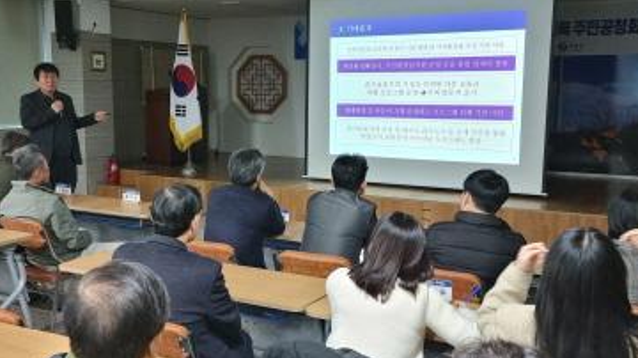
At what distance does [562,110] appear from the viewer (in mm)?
8811

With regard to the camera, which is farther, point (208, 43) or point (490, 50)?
point (208, 43)

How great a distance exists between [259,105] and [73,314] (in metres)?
9.45

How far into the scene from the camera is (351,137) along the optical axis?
764cm

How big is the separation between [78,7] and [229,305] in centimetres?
661

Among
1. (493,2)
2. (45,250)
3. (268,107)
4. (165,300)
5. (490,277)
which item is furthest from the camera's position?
(268,107)

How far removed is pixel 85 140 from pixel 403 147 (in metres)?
3.78

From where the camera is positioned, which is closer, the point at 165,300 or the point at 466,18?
the point at 165,300

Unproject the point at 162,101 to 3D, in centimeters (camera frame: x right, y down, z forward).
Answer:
(-213, -104, 926)

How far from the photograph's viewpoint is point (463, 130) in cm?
702

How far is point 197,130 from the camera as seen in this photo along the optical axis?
8056 mm

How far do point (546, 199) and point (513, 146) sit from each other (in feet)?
1.98

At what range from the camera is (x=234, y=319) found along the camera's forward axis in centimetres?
236

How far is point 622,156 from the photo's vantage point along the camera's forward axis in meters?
8.52

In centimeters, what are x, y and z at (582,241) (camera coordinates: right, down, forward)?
(64, 15, 172)

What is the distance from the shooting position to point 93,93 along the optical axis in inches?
325

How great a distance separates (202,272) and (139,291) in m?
0.97

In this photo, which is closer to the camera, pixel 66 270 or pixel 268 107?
pixel 66 270

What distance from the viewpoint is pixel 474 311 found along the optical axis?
8.10 ft

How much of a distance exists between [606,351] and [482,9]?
5.60 meters

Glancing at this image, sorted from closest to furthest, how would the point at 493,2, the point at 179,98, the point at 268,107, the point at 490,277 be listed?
the point at 490,277 < the point at 493,2 < the point at 179,98 < the point at 268,107

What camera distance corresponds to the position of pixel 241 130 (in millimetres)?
10780

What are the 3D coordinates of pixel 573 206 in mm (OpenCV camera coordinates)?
(2292, 248, 6337)
